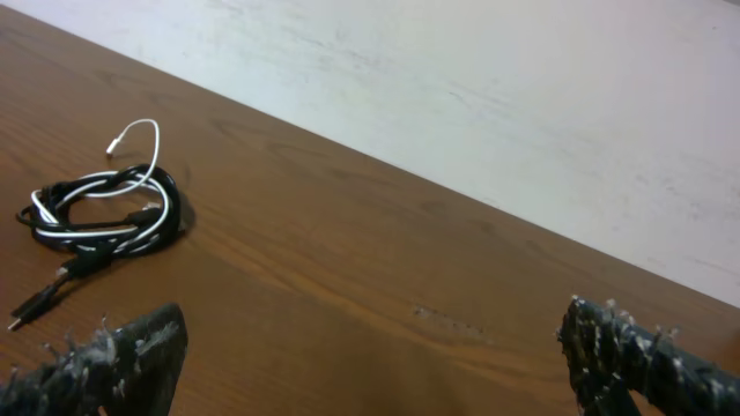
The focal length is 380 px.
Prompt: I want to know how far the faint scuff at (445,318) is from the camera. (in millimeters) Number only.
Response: 355

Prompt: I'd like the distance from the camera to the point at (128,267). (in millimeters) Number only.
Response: 292

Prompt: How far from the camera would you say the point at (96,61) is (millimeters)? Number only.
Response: 587

